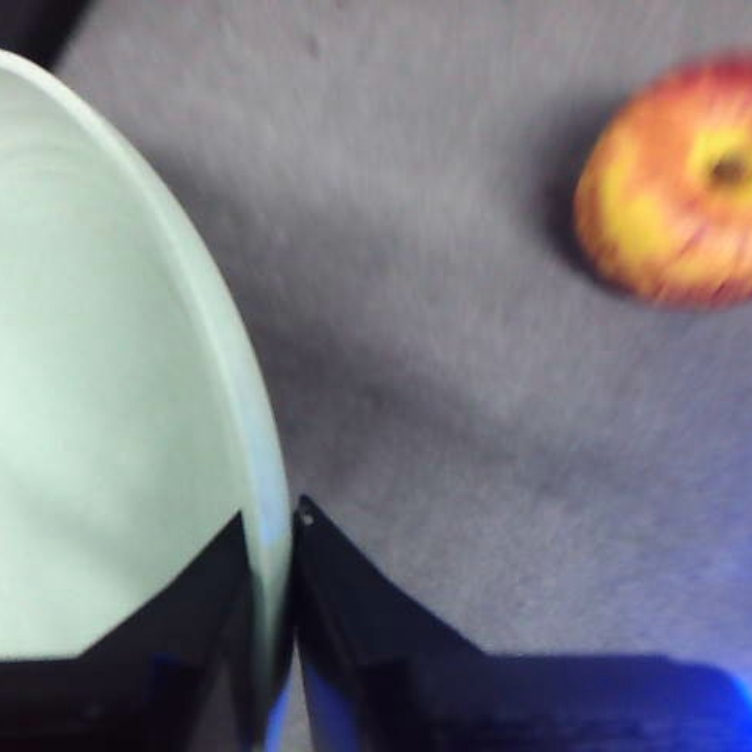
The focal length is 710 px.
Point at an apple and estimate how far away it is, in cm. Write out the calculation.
Position in the image: (672, 184)
Edge pixels: (672, 72), (672, 304)
Apparent span = 304 - 72 = 232 px
Actual span ~ 6.4 cm
Distance from the camera = focal length * actual span / apparent span = 710 * 6.4 / 232 = 19.6 cm
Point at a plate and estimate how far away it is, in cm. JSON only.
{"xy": [46, 400], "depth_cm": 18.5}
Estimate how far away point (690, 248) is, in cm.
19.2
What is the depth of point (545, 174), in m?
0.262
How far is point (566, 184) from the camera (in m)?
0.258
